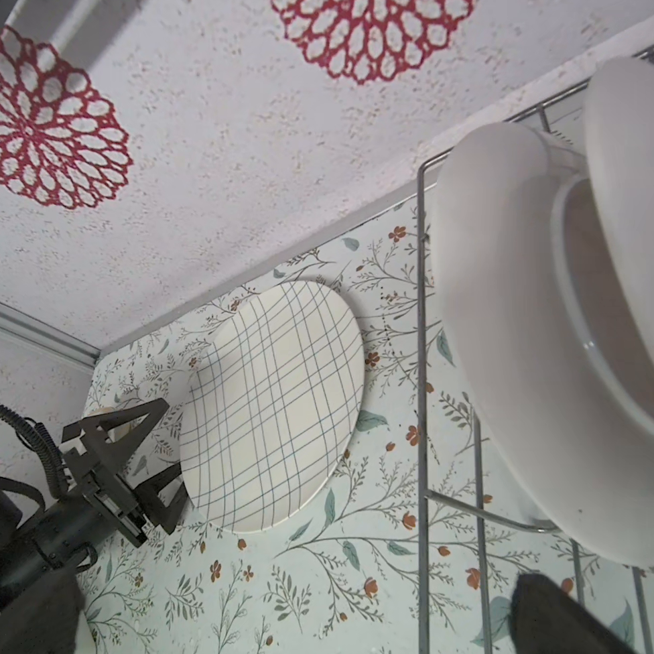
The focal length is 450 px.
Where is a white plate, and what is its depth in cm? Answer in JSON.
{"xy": [269, 414], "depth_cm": 47.7}
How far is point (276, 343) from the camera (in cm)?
50.9
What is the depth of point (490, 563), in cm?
29.7
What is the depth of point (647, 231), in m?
0.133
